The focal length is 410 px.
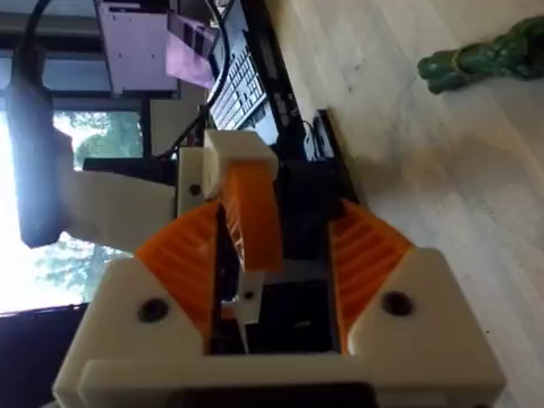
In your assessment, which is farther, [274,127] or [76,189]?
[274,127]

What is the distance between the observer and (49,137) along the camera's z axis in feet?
0.972

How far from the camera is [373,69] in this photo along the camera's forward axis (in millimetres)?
423

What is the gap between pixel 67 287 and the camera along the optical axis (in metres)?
2.613

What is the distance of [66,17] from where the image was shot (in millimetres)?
2475

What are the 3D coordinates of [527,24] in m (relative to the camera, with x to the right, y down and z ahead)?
(0.140, -0.098, 0.228)

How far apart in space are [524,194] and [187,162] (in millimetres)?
211

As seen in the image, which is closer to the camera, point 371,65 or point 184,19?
point 371,65

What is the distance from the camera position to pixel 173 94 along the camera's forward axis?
2175 mm

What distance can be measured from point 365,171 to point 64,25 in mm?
2655

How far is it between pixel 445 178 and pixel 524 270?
90 millimetres

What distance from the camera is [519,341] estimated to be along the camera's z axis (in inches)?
10.33

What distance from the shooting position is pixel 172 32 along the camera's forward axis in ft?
6.361

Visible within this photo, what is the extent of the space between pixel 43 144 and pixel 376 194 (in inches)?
11.77

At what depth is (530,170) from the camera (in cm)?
25.1

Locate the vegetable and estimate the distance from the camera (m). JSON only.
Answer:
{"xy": [491, 57], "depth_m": 0.240}

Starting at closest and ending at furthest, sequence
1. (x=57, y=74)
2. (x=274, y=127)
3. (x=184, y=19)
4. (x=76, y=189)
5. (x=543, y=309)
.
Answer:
(x=543, y=309) → (x=76, y=189) → (x=274, y=127) → (x=184, y=19) → (x=57, y=74)

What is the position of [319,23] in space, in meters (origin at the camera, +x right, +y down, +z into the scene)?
(0.062, -0.241, 0.550)
